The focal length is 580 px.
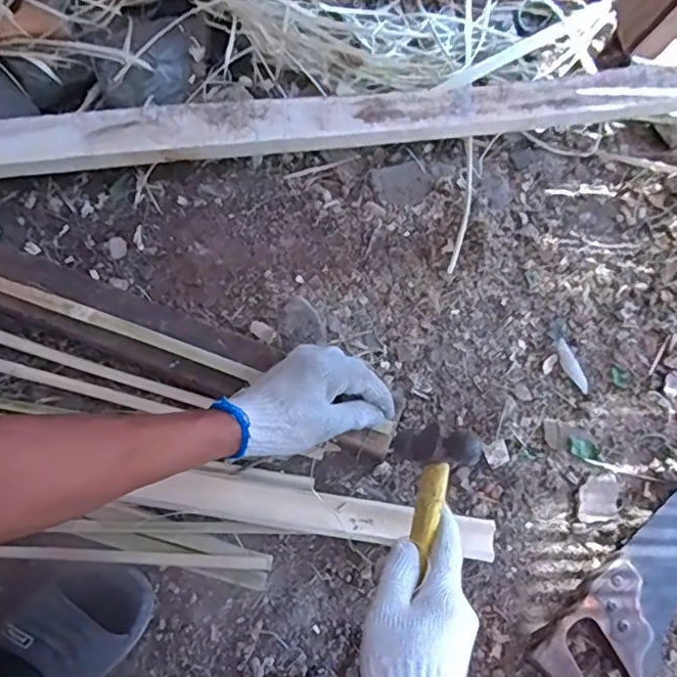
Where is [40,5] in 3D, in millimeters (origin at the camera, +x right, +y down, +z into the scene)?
(-326, -357, 687)

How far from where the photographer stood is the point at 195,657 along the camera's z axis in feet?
1.74

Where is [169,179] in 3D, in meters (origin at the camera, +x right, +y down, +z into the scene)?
(-0.197, -0.180, 0.703)

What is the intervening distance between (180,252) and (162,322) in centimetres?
11.2

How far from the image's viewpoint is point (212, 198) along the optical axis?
69.2 cm

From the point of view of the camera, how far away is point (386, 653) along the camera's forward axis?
0.38 m

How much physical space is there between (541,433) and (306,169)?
40.3 centimetres

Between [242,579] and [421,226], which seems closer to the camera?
[242,579]

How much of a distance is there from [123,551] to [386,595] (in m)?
0.29

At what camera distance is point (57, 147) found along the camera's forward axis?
0.65 m

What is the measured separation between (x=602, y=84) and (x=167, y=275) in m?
0.52

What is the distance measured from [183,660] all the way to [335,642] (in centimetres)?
15.1

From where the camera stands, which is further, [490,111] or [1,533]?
[490,111]

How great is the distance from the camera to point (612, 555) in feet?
1.76

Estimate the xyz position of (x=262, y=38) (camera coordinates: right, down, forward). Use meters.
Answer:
(-0.084, -0.321, 0.684)

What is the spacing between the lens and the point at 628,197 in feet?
2.29

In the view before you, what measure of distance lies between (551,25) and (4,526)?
0.75m

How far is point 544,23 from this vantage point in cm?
72.7

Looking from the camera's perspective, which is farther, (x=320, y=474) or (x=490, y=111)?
(x=490, y=111)

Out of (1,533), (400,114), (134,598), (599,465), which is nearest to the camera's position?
(1,533)

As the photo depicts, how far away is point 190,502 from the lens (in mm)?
552

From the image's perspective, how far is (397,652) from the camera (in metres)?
0.37

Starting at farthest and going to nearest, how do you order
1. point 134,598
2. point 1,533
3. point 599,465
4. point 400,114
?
point 400,114, point 599,465, point 134,598, point 1,533
